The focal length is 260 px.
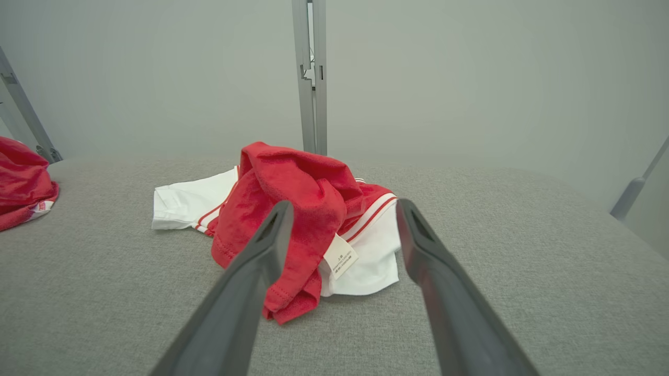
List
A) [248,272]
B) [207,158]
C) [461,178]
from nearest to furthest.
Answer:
[248,272] < [461,178] < [207,158]

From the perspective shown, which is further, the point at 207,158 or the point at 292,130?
the point at 292,130

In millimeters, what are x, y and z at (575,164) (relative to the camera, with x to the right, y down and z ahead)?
(724, -69, 747)

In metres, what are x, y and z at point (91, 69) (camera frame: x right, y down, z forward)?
(-0.755, -0.366, 0.764)

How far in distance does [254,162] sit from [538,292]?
29.5 centimetres

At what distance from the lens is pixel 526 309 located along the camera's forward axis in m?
0.232

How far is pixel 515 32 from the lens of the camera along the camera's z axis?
60.2 cm

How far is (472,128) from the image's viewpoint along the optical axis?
73.1 centimetres

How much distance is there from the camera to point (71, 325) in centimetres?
21.6

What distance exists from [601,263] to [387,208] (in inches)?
10.01

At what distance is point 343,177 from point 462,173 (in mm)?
312

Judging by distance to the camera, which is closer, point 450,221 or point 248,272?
point 248,272

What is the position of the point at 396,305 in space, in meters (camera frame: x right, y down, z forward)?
(0.057, 0.109, 0.234)

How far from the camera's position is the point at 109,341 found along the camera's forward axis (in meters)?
0.207

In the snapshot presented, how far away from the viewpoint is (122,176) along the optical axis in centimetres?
43.2

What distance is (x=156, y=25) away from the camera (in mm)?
683

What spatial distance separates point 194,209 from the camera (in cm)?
32.7

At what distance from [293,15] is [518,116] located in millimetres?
656

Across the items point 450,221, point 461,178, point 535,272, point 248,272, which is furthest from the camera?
point 461,178

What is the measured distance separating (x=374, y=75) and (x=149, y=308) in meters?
0.676

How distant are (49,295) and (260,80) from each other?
0.642 meters

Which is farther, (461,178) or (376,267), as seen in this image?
(461,178)

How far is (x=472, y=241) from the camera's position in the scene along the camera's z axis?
30.5cm
